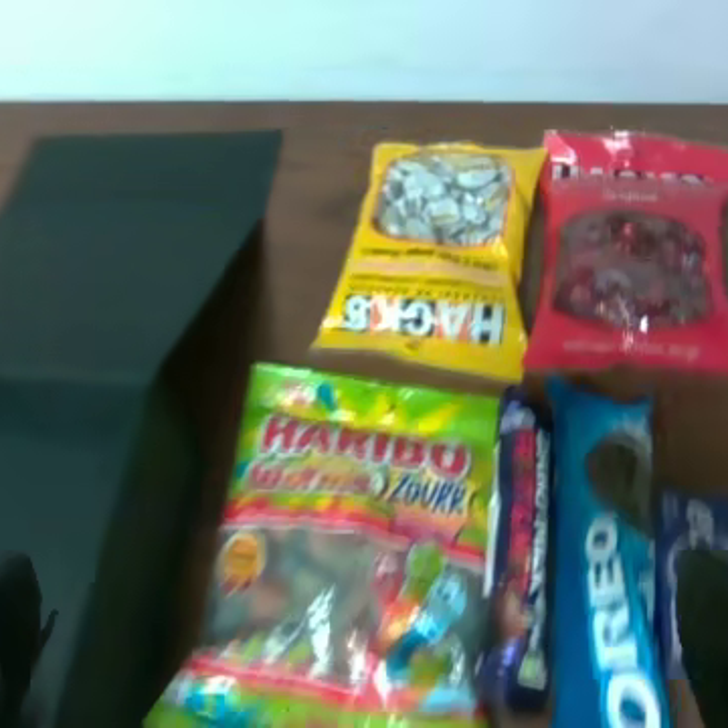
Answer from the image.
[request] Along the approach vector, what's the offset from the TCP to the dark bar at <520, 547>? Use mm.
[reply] 160 millimetres.
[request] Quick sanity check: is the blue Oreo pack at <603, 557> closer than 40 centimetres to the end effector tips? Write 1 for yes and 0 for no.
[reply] 1
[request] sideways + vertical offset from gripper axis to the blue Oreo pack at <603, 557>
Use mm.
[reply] Move the gripper 105 millimetres to the right and 116 millimetres down.
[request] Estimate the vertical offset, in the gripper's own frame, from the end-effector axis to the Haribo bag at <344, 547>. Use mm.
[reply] The TCP, moving up or down in the gripper's frame to center on the Haribo bag at <344, 547>, needs to go 136 millimetres down.
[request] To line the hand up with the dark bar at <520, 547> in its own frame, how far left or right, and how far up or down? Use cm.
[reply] In the gripper frame, pointing the fingers straight at the dark bar at <520, 547> calls for a shift of 8 centimetres to the right and 13 centimetres down.
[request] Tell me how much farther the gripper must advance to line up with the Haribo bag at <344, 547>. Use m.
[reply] 0.17 metres from the fingertips.
